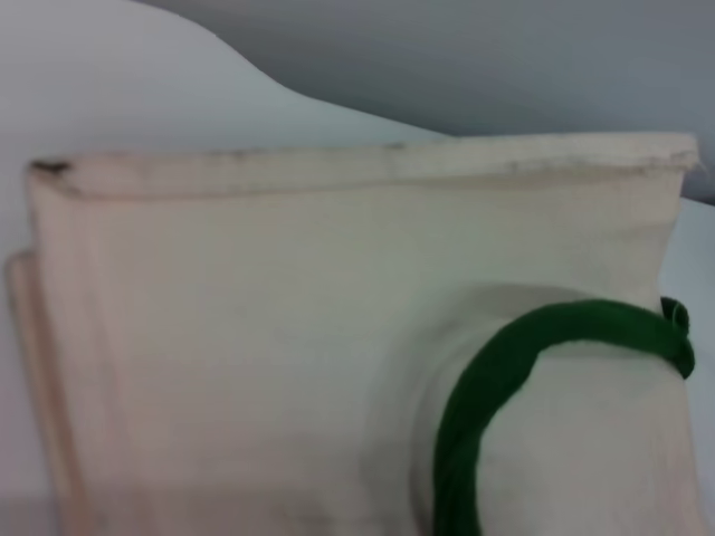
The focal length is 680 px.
* **point column 708, row 31 camera distance:** 17.3 inches
* **sensor-to-point column 622, row 22 distance:** 17.1 inches
* **camera depth of point column 129, row 34:** 15.0 inches
* **point column 566, row 31 depth:** 17.5 inches
